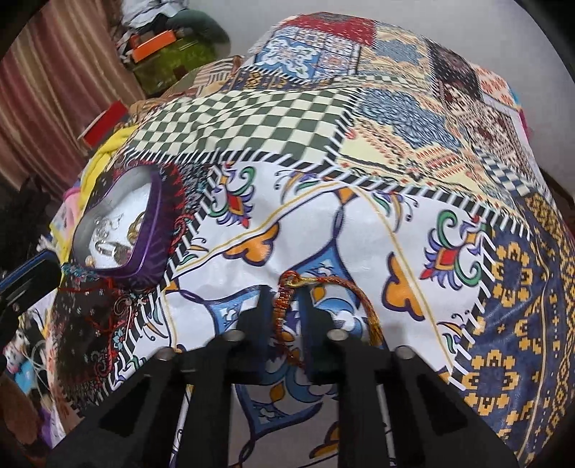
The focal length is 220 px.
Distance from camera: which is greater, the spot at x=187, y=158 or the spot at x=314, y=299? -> the spot at x=187, y=158
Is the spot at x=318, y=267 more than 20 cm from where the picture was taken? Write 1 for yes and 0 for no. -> 0
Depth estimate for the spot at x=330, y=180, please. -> approximately 12.5 cm
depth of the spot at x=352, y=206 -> approximately 11.4 cm
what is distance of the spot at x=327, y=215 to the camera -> approximately 11.6 cm
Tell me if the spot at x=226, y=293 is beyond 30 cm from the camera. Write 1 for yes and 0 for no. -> 0
